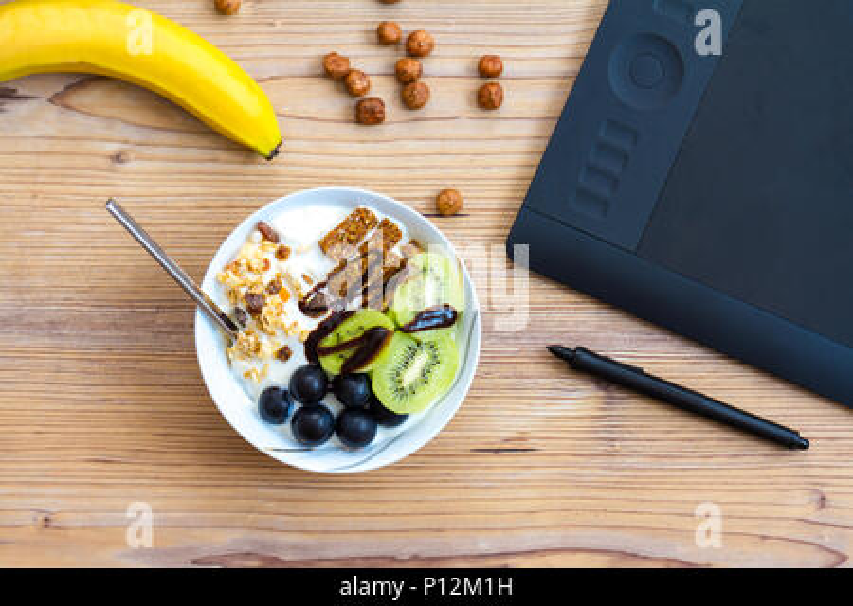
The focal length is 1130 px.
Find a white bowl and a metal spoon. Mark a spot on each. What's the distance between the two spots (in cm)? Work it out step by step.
White bowl: at (279, 434), depth ≈ 60.8 cm
Metal spoon: at (175, 271), depth ≈ 56.9 cm
Gap in the image plane ≈ 9.9 cm
Depth gap = 60.8 - 56.9 = 3.9 cm
Distance = sqrt(gap in the image plane^2 + depth gap^2) = sqrt(9.9^2 + 3.9^2) = 10.6 cm
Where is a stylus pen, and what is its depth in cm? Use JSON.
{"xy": [677, 396], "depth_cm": 62.9}
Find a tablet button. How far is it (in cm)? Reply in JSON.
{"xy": [645, 71], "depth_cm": 63.2}
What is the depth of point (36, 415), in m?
0.64
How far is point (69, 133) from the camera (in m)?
0.65
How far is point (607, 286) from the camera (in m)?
0.63
